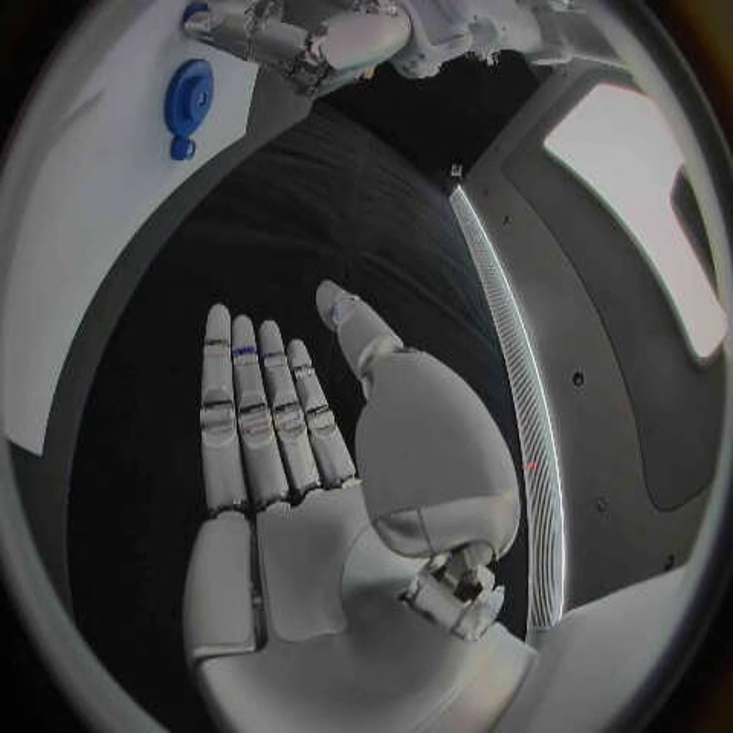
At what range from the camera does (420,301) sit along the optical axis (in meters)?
1.122

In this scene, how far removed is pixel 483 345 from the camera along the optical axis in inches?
53.13

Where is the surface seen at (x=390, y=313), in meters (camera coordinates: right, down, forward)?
(0.138, -0.195, 0.946)

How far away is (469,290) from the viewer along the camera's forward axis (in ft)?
5.234

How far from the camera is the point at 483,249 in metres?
1.895

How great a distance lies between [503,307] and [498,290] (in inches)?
6.54

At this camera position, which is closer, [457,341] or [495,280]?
[457,341]

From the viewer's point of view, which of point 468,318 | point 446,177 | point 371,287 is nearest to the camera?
point 371,287

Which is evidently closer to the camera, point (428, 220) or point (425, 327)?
point (425, 327)

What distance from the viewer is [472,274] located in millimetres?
1814

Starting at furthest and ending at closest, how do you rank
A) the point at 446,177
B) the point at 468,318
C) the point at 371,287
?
the point at 446,177
the point at 468,318
the point at 371,287

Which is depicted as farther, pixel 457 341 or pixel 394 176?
pixel 394 176

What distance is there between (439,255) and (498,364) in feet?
2.747

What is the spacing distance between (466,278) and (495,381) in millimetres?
823

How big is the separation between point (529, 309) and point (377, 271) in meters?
1.307

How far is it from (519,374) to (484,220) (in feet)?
5.059

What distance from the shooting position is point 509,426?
114.6 centimetres

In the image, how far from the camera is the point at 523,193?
1363mm

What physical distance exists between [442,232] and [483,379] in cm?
127.6

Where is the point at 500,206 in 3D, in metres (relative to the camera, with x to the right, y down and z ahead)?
(1.506, -1.376, 1.668)

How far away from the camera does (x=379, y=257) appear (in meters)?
1.065

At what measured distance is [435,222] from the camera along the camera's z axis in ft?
5.945

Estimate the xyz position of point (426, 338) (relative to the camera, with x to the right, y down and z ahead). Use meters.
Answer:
(0.343, -0.115, 1.032)
